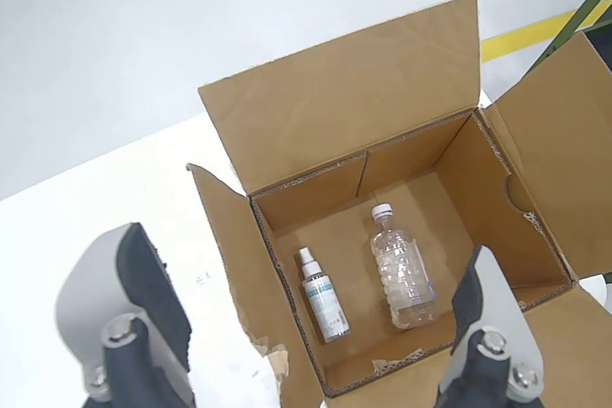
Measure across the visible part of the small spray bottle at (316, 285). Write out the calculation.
Actual size ~ 13.7 cm
Edges: (302, 248), (337, 336)
Size in the image = sqrt((337 - 302)**2 + (336 - 248)**2) = 95 px
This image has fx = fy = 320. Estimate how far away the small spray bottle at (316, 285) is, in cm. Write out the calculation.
Distance = focal length * actual size / size in the image = 320 * 13.7 / 95 = 46.1 cm
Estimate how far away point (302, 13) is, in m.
1.37
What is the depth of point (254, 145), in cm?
34.3
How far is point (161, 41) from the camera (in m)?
1.34
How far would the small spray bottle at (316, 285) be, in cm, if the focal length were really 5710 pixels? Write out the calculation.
Distance = focal length * actual size / size in the image = 5710 * 13.7 / 95 = 823.4 cm
